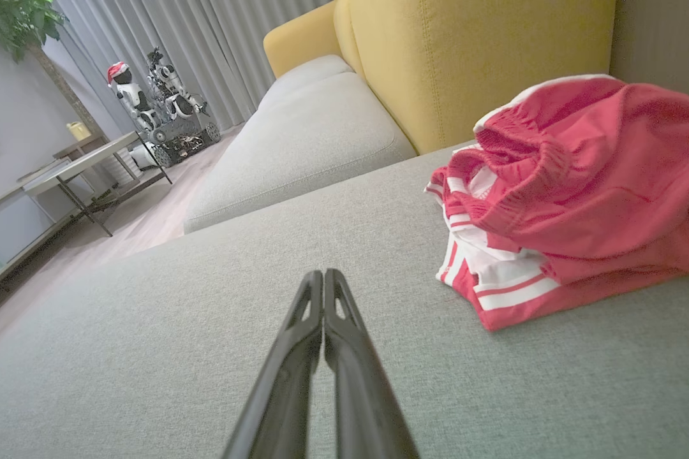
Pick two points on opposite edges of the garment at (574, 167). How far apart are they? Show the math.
Actual size ≈ 14.7 cm
Endpoints: (550, 81), (610, 295)
Size in the image = √((610 - 550)² + (295 - 81)²) = 222 px
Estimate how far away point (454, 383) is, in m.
0.186
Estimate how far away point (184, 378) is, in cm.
26.5
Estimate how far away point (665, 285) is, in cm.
18.1
